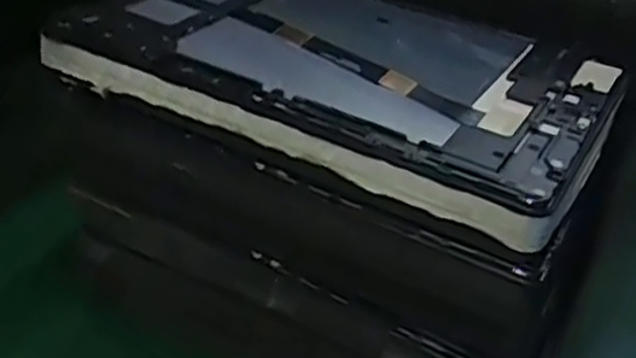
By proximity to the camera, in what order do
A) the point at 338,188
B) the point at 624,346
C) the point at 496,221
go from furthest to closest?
the point at 624,346 > the point at 338,188 > the point at 496,221

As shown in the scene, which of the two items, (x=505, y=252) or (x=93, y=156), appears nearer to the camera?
(x=505, y=252)

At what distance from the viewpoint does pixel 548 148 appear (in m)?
0.300

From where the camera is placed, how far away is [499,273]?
28.6cm

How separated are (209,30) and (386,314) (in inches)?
6.15

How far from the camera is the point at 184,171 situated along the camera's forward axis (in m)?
0.343

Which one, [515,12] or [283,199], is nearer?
[283,199]

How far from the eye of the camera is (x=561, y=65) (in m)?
0.367

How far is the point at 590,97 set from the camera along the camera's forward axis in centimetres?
34.8

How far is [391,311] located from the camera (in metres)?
0.335

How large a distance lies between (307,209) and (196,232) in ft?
0.254

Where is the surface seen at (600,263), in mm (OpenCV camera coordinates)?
(214, 64, 590)

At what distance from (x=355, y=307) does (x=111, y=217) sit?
13.6cm

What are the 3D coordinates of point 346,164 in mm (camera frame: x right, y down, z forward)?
(11, -6, 300)

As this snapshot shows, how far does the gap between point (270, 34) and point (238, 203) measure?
88 millimetres

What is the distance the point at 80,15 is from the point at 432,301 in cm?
21.4

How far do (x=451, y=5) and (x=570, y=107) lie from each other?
5.61 inches

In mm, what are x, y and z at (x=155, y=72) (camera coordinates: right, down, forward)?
(-71, -46, 331)

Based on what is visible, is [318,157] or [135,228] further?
[135,228]

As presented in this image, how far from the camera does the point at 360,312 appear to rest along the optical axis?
1.123 feet

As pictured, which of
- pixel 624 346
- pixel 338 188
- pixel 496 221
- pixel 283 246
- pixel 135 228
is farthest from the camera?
pixel 624 346

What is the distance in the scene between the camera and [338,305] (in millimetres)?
345

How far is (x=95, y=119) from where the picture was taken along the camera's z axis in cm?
36.1
